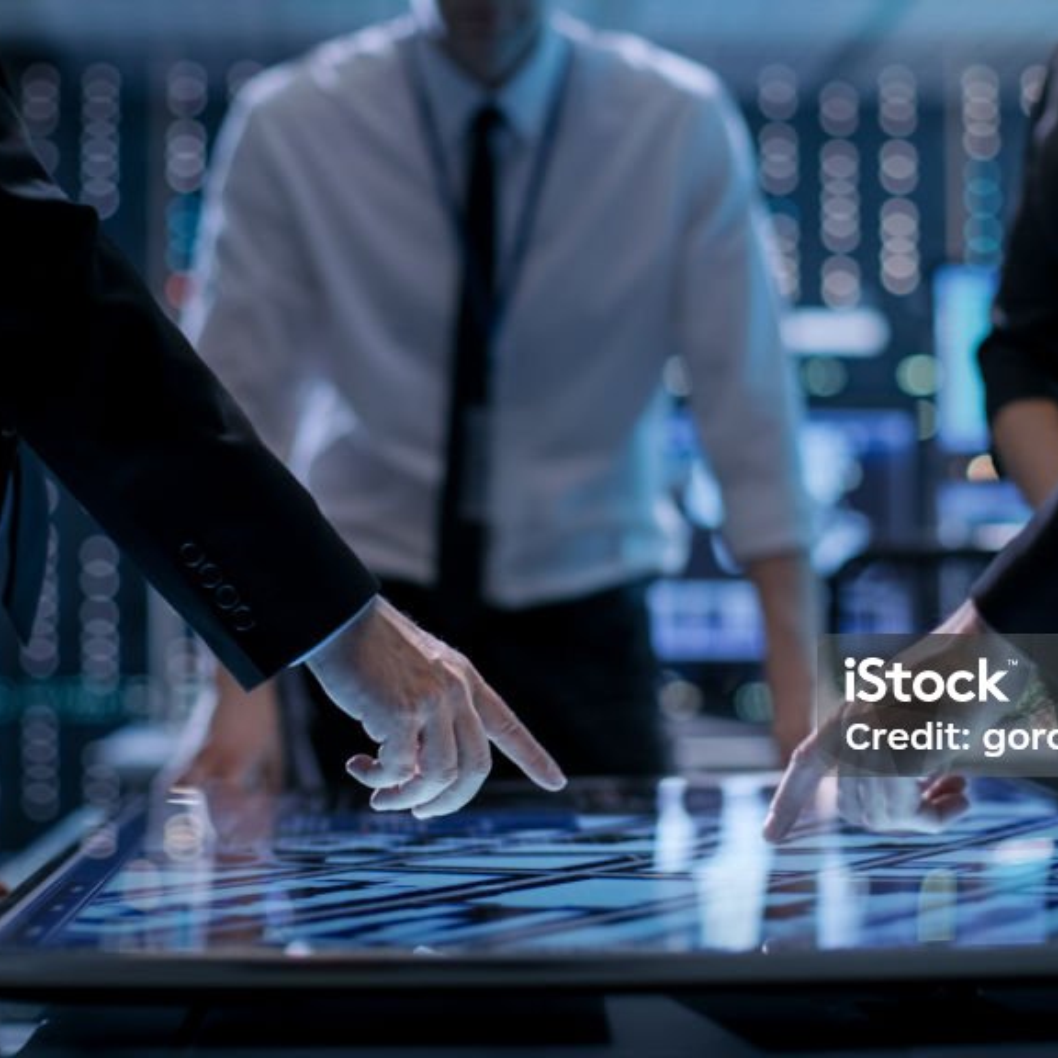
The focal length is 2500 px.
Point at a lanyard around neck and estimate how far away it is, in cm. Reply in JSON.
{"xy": [449, 190], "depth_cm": 230.2}
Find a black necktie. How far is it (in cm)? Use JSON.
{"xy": [471, 392], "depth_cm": 225.8}
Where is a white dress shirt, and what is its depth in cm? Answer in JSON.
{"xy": [568, 320], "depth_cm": 230.6}
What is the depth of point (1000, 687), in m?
1.50
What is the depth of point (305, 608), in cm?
150.2
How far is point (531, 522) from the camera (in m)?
2.31
